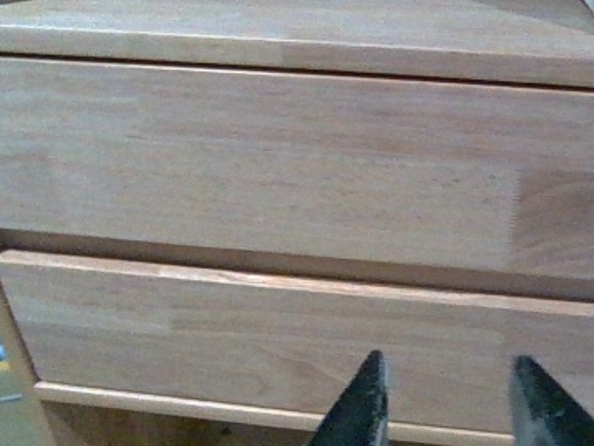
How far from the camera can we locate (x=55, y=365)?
1.916 ft

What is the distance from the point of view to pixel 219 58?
40.4 centimetres

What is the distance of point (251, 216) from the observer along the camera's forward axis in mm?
455

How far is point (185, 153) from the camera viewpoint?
17.38 inches

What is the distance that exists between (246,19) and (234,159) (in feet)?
0.30

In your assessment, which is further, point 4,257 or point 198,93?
point 4,257

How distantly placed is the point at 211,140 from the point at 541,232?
219 mm

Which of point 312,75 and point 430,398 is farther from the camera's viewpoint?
point 430,398

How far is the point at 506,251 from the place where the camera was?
0.42 m

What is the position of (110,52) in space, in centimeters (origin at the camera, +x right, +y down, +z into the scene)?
(-11.1, -10.3, 42.0)

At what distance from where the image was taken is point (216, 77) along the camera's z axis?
1.340ft

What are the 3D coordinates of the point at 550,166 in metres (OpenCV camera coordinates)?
(0.152, -0.034, 0.384)

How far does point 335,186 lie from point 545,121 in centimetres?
13.6

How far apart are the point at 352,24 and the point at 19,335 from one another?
0.38 metres

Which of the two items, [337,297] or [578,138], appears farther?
[337,297]

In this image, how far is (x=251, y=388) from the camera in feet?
1.78

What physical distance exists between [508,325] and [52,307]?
352 millimetres

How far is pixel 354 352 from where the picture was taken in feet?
1.63

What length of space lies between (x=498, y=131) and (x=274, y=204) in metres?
0.15

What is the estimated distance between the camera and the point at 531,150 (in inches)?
15.02

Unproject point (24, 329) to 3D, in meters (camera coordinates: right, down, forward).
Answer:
(-0.220, 0.087, 0.569)
